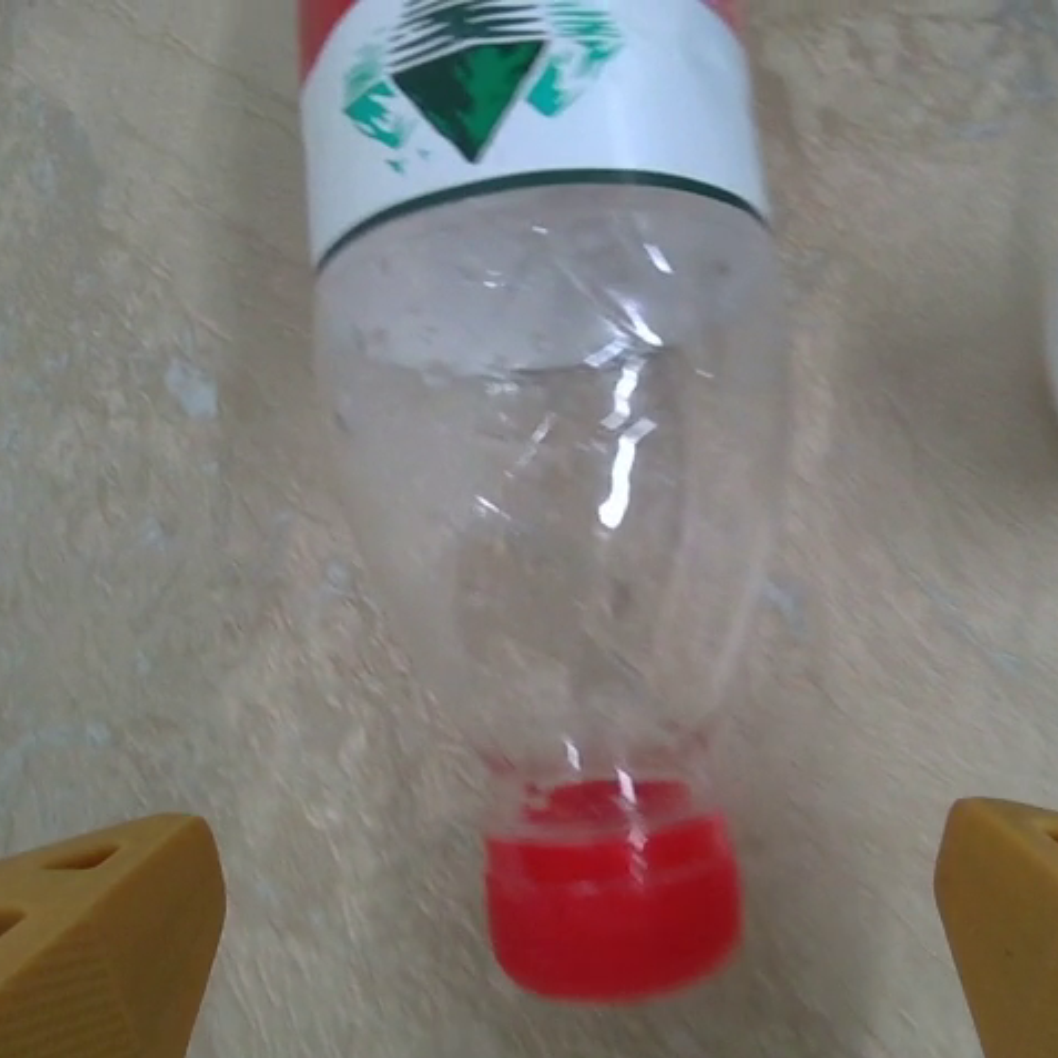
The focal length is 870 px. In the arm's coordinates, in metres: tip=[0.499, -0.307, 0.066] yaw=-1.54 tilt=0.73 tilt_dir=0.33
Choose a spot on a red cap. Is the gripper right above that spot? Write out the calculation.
Red cap: pixel (615, 906)
Going straight down, the gripper lands at: (579, 838)
Offset right in the picture ≈ 0.004 m
Offset up in the picture ≈ -0.007 m
Picture right, in the arm's axes = (cos(yaw), sin(yaw)) = (cos(-1.54), sin(-1.54)) = (0.031, -1.000)
Picture up, in the arm's axes = (-sin(yaw), cos(yaw)) = (1.000, 0.031)
Move = offset right × picture right + offset up × picture up = 0.004 × (0.031, -1.000) + (-0.007) × (1.000, 0.031) = (-0.007, -0.004) m
Target = tip + move = (0.499, -0.307) + (-0.007, -0.004) = (0.492, -0.311) m
Distance to move = √((-0.007)² + (-0.004)²) = 0.008 m
Lined up (within 0.02 m)? 0.008 < 0.02, so yes
